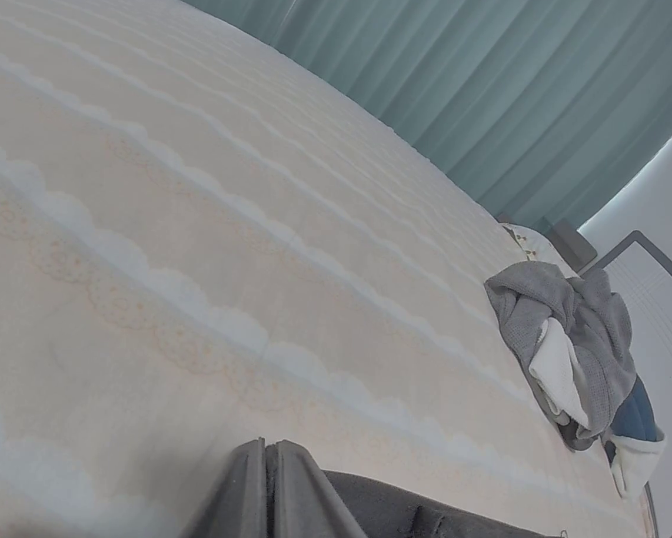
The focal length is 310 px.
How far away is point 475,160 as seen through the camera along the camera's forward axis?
137.6cm

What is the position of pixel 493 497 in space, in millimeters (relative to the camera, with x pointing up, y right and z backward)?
(-126, 98, -143)

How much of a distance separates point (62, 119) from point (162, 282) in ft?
0.41

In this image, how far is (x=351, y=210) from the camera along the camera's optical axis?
26.1cm

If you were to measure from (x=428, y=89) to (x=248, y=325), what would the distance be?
1.45 m

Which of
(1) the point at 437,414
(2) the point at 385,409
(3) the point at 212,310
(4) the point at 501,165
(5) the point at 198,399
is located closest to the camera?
(5) the point at 198,399

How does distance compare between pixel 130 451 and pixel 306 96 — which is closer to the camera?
pixel 130 451

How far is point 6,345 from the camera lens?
0.171 feet

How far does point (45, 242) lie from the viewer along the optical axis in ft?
0.25

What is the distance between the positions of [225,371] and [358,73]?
1.46 meters

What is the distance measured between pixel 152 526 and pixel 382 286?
0.18 metres

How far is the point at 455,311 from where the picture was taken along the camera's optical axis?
10.39 inches

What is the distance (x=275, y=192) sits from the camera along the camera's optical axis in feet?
0.66

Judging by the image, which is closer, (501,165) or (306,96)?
(306,96)

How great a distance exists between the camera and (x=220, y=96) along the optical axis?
0.879 feet

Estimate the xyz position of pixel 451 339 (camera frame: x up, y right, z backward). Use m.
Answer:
(-0.051, 0.087, -0.223)

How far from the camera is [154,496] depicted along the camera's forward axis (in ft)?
0.19

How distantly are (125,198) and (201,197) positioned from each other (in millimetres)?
41

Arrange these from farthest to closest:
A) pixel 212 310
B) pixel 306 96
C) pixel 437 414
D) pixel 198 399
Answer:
pixel 306 96 → pixel 437 414 → pixel 212 310 → pixel 198 399

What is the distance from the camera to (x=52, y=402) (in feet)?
0.18

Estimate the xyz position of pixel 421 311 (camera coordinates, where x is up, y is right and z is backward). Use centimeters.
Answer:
(-3.0, 6.1, -21.9)

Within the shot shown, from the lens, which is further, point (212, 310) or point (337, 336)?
point (337, 336)

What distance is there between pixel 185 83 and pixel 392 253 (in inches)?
9.75
